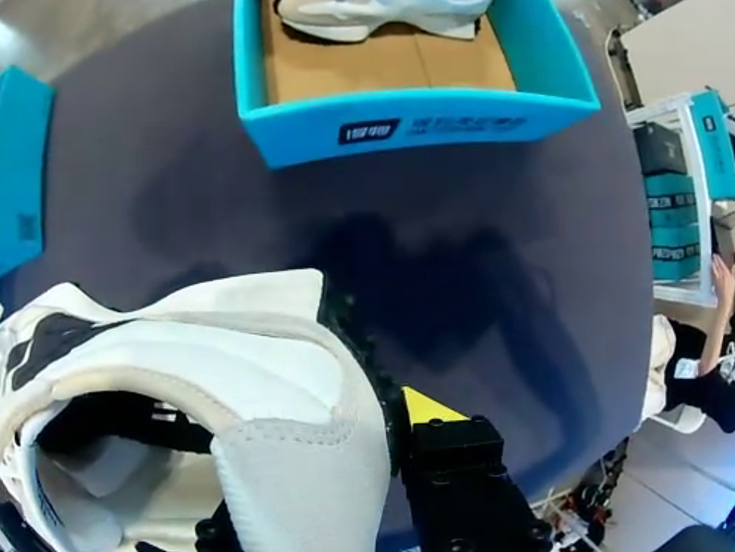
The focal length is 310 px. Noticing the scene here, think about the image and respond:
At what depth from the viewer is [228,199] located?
329mm

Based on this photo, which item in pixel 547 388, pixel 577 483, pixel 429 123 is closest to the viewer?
pixel 429 123

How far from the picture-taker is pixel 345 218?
0.35 meters

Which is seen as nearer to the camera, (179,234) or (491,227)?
(179,234)

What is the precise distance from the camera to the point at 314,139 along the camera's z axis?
0.27 meters

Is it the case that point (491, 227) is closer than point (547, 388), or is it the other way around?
point (491, 227)

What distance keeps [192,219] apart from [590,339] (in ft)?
2.02

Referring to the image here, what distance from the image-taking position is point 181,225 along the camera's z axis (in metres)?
0.32

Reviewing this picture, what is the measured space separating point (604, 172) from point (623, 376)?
0.40 meters

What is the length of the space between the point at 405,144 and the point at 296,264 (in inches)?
7.31

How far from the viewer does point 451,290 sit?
0.38 metres

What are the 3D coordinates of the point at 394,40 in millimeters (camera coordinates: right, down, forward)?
(34, -320, 334)

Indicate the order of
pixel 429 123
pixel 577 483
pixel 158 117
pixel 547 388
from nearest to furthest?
1. pixel 429 123
2. pixel 158 117
3. pixel 547 388
4. pixel 577 483

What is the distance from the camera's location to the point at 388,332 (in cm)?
36.6

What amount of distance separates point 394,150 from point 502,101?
15.2 centimetres

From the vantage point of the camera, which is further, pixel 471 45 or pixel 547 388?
pixel 547 388

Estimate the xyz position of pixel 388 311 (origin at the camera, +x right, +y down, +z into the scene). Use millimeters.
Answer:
(24, 42, 365)

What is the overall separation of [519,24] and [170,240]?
1.819 feet

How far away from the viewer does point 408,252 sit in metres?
0.36

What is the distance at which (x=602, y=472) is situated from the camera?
146.5cm

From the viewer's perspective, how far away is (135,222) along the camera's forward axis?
310mm

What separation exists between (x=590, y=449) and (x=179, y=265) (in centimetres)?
79.0

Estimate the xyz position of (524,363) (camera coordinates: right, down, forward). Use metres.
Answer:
(0.227, 0.127, 0.399)
